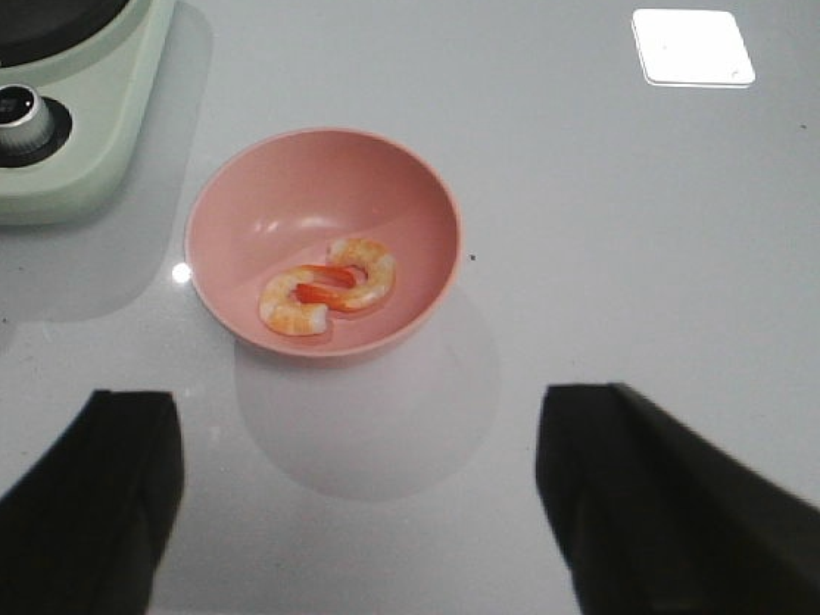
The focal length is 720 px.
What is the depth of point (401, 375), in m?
0.377
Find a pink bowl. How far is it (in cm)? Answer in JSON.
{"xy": [305, 189], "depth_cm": 40.4}
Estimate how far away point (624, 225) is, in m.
0.428
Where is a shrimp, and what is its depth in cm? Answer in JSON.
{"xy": [370, 255], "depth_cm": 40.0}
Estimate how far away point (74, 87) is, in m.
0.409
